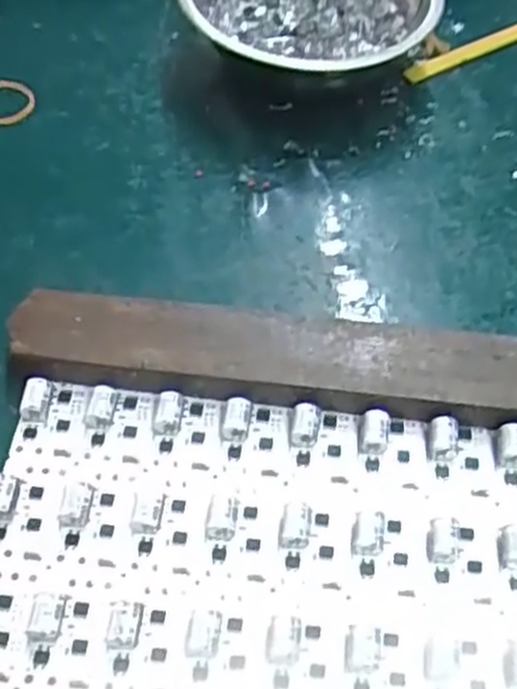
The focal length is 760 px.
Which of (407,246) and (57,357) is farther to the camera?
(407,246)

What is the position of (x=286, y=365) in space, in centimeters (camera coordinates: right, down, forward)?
(1.0, 0.8, 28.1)

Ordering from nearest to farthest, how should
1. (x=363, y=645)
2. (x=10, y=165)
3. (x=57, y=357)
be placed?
(x=363, y=645) → (x=57, y=357) → (x=10, y=165)

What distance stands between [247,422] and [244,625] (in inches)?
2.90

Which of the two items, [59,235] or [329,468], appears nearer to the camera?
[329,468]

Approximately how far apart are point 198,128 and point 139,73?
48mm

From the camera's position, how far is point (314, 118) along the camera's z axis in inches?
14.96

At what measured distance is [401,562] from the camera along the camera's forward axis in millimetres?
251

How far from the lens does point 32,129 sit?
388mm

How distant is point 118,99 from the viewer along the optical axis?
39.5cm

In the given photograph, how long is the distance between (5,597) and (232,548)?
0.076 metres

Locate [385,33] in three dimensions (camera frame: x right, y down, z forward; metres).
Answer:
(0.064, -0.156, 0.398)

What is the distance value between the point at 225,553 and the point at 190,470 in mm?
35

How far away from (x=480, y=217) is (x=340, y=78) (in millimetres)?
94

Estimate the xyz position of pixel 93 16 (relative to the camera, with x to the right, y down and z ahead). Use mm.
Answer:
(-91, -180, 448)

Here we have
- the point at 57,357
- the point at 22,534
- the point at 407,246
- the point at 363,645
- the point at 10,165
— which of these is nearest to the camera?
the point at 363,645

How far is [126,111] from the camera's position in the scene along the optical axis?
39.0cm

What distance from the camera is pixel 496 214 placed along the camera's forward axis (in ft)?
1.132

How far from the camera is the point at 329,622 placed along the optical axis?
240 mm

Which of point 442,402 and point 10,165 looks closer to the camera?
point 442,402

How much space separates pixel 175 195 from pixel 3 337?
10.4cm

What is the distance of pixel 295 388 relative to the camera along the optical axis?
0.911 feet

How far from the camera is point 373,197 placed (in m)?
0.354
